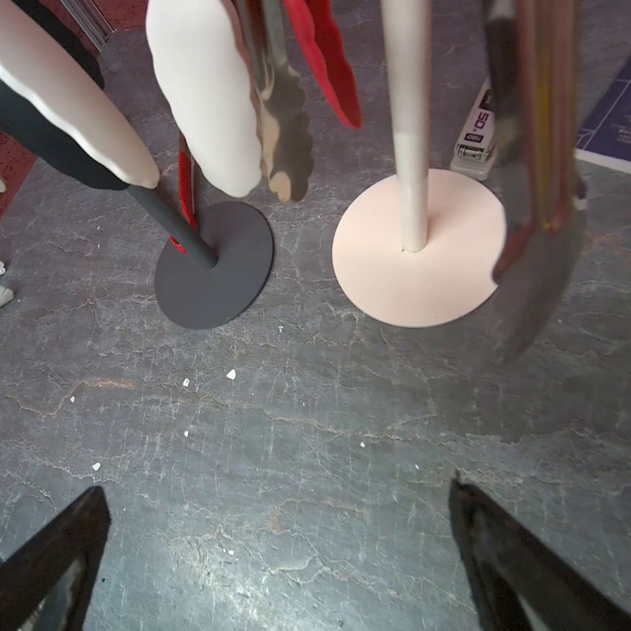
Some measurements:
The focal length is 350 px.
Q: Identify whether the blue book is left or right of the gripper in the image.
A: right
Q: how far ahead of the gripper tips is the blue book along its axis
A: about 23.3 centimetres
Q: In the wrist-mounted camera's picture, how far above or below the tool's aim does the blue book appear?
A: 7.9 centimetres up
